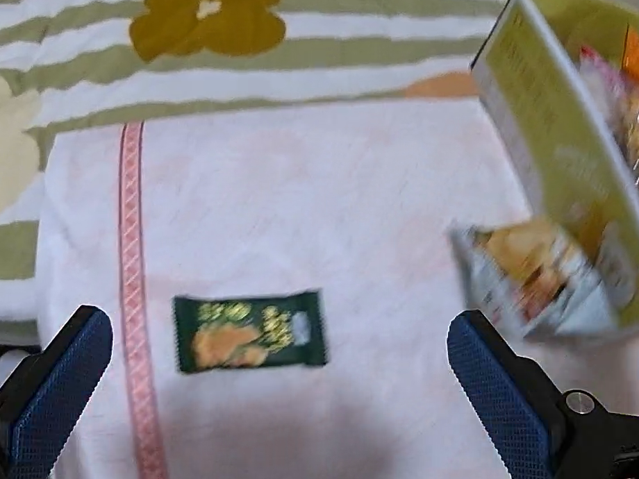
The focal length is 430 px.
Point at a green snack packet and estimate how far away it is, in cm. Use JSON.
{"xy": [251, 332], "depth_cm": 27.0}
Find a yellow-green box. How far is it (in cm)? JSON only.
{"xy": [560, 137], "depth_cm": 29.2}
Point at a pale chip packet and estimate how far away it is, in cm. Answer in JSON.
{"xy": [532, 283], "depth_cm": 24.0}
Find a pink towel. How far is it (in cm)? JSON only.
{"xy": [317, 200], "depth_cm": 33.1}
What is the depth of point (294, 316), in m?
0.283
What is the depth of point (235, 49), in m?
0.646
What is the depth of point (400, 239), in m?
0.323
